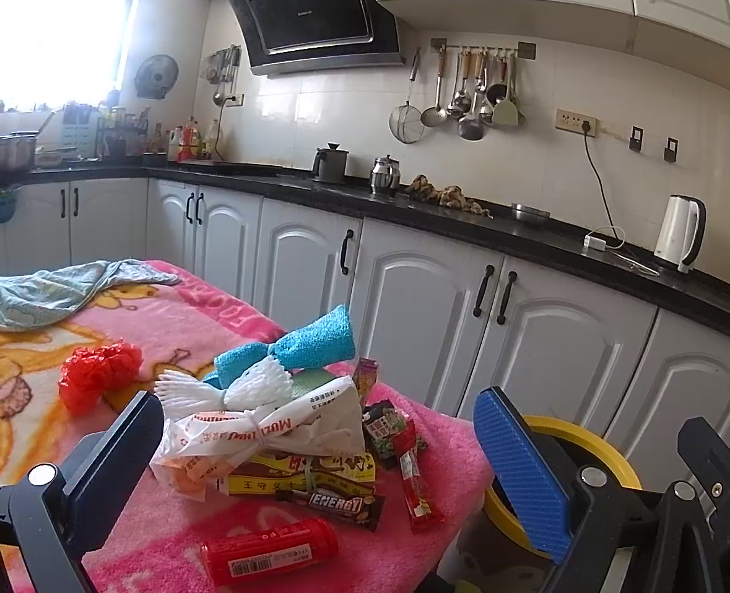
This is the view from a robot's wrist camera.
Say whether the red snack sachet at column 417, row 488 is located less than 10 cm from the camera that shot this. No
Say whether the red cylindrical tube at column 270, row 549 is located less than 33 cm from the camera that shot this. Yes
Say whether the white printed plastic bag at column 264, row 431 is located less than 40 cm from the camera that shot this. Yes
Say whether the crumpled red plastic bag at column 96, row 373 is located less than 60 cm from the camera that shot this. Yes
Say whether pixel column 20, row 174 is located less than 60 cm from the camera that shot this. No
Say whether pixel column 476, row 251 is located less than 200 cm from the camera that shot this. Yes
